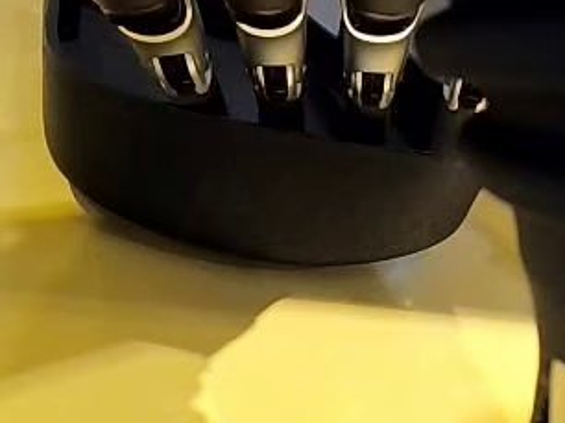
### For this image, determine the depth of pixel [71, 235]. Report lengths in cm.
17.5 cm.

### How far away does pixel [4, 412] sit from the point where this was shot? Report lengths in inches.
4.6 in.

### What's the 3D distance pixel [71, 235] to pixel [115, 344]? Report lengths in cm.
4.8 cm.

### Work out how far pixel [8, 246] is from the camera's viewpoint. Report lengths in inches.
6.4 in.

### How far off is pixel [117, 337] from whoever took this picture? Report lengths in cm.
14.2 cm.

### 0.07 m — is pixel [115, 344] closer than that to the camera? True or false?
False.

